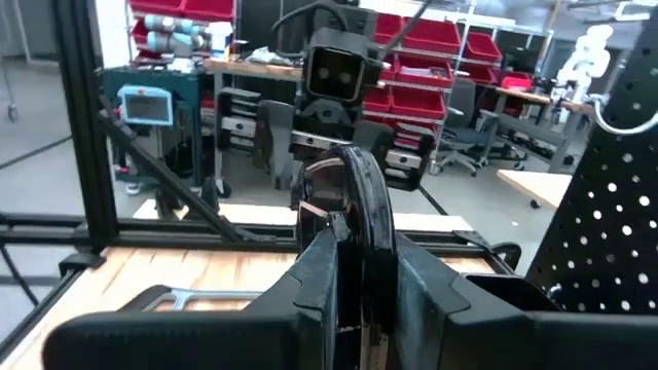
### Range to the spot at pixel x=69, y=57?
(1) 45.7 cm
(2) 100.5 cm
1

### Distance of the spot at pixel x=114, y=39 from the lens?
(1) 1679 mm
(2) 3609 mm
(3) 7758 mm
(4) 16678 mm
2

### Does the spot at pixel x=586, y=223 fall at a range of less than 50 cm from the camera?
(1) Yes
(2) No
1

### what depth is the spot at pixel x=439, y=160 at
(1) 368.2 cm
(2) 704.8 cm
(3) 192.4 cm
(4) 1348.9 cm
1

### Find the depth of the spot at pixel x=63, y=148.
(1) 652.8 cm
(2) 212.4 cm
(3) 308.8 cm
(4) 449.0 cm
3

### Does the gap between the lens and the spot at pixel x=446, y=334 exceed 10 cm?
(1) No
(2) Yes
1

